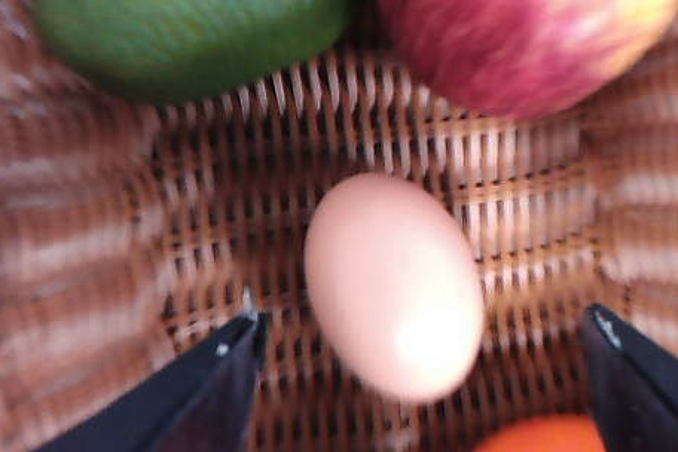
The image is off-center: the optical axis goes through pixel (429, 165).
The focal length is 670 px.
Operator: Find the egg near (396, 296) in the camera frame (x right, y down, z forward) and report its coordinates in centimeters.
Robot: (-0.8, 3.2, 16.3)
